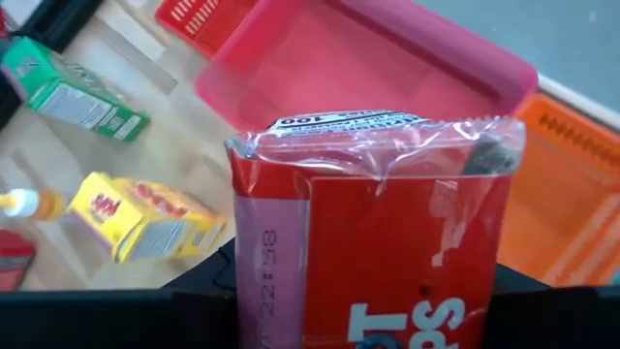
| distance camera to the red plastic-wrapped packet @ [371, 187] | 4.6cm |
| distance camera to the box @ [149, 222] | 23.9cm |
| the box @ [149, 222] length estimate | 13.2cm |
